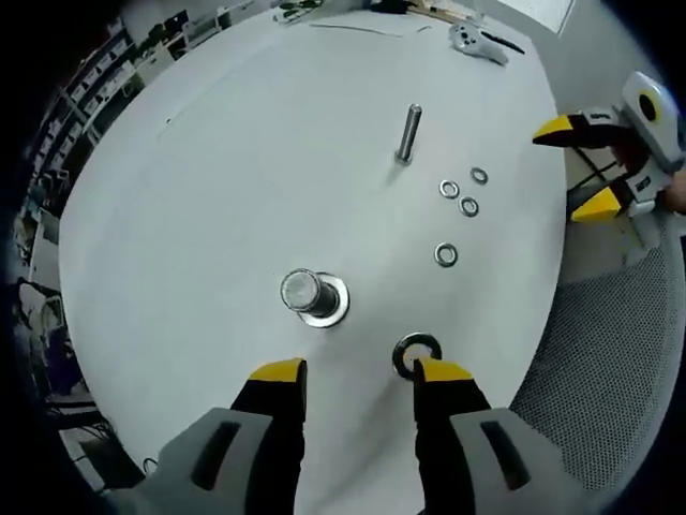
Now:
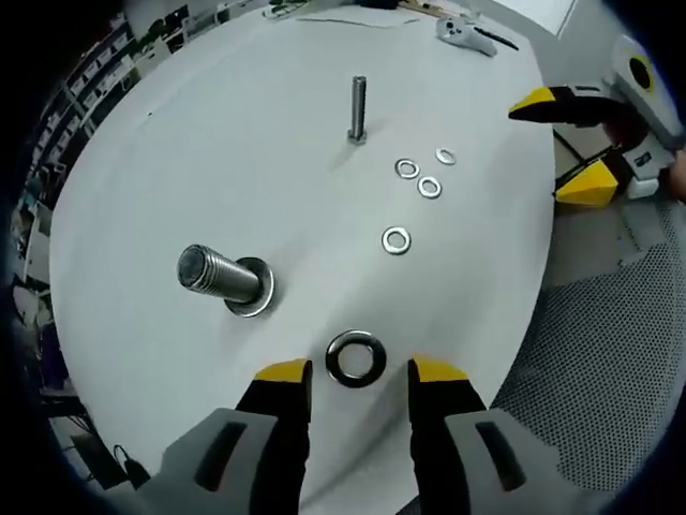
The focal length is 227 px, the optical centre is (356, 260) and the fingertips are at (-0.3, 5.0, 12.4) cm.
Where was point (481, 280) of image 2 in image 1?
[504, 288]
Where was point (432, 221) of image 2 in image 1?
[472, 236]
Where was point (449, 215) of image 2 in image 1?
[484, 229]
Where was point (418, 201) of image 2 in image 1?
[460, 218]
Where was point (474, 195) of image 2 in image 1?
[503, 211]
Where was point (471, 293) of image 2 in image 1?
[495, 299]
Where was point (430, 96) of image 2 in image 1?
[457, 113]
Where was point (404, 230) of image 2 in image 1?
[452, 245]
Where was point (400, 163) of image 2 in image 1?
[443, 184]
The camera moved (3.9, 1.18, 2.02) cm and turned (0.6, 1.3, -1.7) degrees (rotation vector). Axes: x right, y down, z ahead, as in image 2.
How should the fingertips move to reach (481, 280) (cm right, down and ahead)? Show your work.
In image 1: (504, 288)
Lens distortion: too large to triangulate
Depth by eye ≈ 14.2 cm
Right of the camera ≈ 8.8 cm
Down from the camera ≈ 1.4 cm
Offset = (right, down, depth) - fingertips = (8.8, 1.4, 14.2) - (-0.3, 5.0, 12.4) = (9.1, -3.6, 1.8) cm
Is that point where the fingertips would close? no
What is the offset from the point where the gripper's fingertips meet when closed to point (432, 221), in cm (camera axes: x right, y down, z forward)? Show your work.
In image 1: (472, 236)
Lens distortion: too large to triangulate
Depth by eye ≈ 15.2 cm
Right of the camera ≈ 5.3 cm
Down from the camera ≈ -2.8 cm
Offset = (right, down, depth) - fingertips = (5.3, -2.8, 15.2) - (-0.3, 5.0, 12.4) = (5.6, -7.8, 2.8) cm
Is that point where the fingertips would close? no
